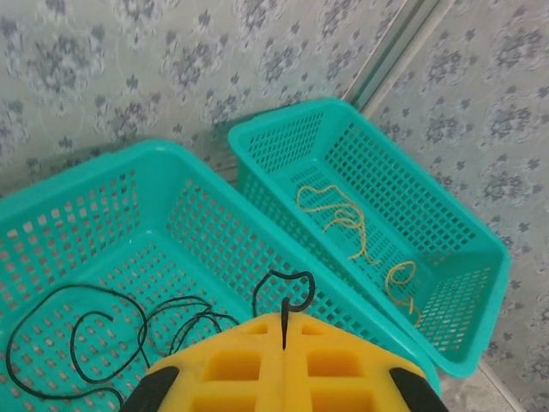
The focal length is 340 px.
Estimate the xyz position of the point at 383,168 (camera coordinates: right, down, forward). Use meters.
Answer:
(0.166, -0.060, 0.530)

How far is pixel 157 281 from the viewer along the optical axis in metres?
0.348

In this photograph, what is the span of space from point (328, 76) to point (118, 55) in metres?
0.295

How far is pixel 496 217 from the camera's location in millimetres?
469

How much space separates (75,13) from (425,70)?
44.1cm

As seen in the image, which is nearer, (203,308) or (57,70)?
(57,70)

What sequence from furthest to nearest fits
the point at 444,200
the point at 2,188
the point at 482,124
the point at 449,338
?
the point at 444,200 > the point at 482,124 > the point at 449,338 > the point at 2,188

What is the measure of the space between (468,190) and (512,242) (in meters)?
0.091

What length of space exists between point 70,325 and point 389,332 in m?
0.282

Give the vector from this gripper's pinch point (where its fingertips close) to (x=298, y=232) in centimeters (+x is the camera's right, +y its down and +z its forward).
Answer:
(1.9, -0.9, 25.4)

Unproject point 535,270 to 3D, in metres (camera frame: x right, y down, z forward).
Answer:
(0.347, 0.087, 0.449)

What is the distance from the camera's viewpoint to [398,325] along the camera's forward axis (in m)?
0.310

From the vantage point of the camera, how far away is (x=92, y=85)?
286mm

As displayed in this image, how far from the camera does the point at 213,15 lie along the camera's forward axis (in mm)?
302

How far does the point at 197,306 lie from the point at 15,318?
0.504ft

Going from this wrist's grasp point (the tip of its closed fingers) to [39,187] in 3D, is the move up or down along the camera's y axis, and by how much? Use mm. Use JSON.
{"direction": "up", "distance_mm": 49}

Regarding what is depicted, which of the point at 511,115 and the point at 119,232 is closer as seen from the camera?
the point at 119,232

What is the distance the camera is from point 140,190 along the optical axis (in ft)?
1.097

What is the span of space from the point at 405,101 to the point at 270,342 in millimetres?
526

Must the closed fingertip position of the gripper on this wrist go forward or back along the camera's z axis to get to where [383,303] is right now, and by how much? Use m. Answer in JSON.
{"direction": "forward", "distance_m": 0.223}

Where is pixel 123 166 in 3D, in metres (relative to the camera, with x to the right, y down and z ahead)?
(-0.139, -0.036, 0.301)

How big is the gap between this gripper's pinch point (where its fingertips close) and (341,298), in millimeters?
226

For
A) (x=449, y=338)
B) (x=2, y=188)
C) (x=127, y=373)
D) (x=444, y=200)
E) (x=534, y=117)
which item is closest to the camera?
(x=127, y=373)

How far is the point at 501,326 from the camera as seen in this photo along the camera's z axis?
0.500 metres

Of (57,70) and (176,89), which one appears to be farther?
(176,89)

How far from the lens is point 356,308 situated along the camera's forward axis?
11.92 inches

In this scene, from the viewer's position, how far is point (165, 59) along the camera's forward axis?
309mm
